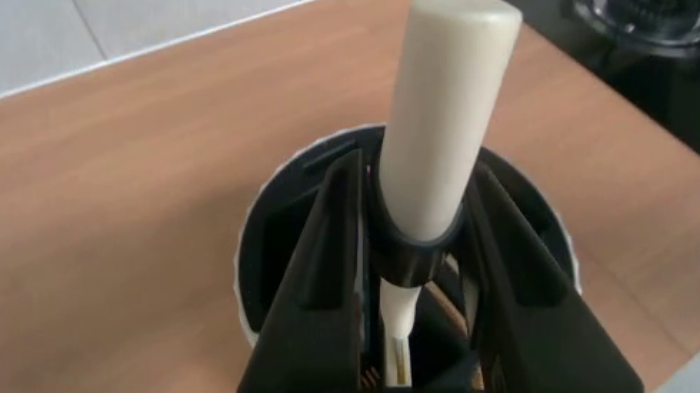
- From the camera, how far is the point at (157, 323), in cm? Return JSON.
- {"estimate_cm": 37.0}
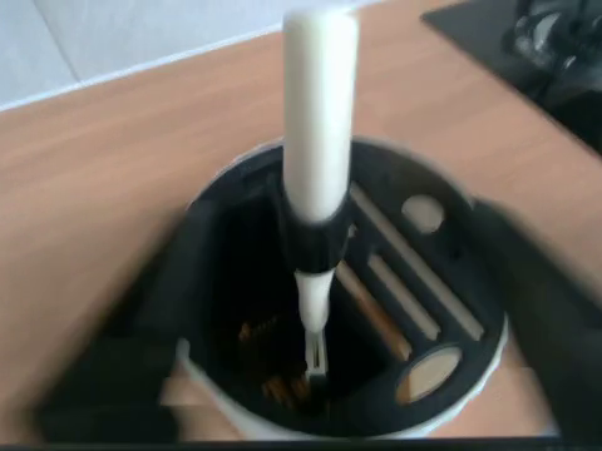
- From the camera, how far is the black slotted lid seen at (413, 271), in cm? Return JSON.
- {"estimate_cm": 16.9}
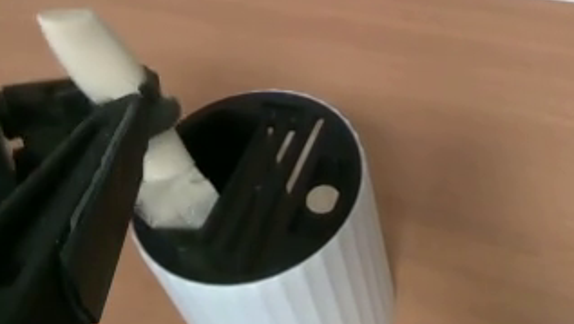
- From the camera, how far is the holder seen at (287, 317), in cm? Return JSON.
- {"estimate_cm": 34.0}
